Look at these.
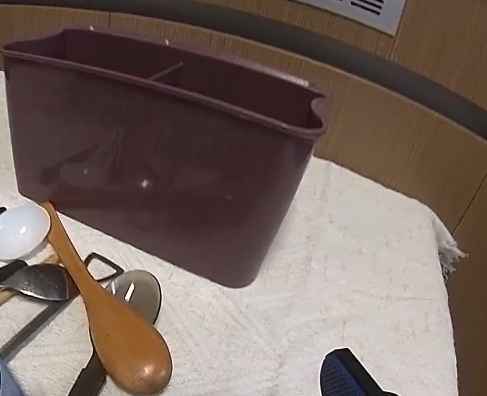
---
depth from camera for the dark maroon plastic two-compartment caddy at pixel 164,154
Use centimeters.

roughly 18.4 centimetres

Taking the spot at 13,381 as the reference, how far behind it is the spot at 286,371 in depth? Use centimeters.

roughly 5.5 centimetres

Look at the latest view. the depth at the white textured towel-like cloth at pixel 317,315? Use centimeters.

roughly 22.0 centimetres

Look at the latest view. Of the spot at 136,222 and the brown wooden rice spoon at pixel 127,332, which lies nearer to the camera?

the brown wooden rice spoon at pixel 127,332

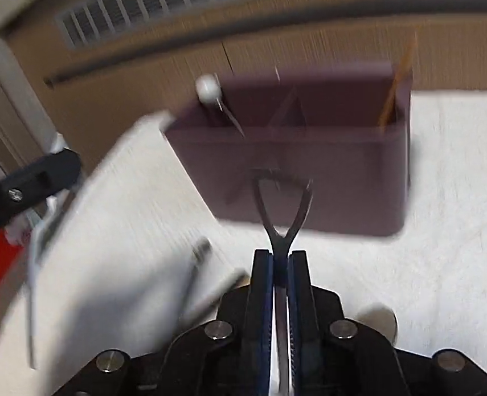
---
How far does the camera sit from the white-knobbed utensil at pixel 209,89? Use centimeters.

roughly 29.3 centimetres

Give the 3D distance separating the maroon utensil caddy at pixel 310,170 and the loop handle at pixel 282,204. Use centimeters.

roughly 4.8 centimetres

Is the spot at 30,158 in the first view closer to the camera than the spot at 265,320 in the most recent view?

nope

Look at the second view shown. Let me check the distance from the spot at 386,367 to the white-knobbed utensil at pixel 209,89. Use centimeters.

roughly 26.9 centimetres

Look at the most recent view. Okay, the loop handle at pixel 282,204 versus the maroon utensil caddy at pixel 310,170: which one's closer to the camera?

the maroon utensil caddy

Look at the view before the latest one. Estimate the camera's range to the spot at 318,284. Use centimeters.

roughly 24.1 centimetres

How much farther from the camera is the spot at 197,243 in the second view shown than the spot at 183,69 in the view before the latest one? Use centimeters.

8.5 centimetres

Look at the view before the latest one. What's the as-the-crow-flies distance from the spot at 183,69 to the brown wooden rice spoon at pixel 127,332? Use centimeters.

roughly 16.6 centimetres

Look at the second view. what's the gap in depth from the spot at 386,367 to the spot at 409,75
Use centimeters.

roughly 15.0 centimetres

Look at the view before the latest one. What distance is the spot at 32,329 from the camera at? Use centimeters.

roughly 15.6 centimetres

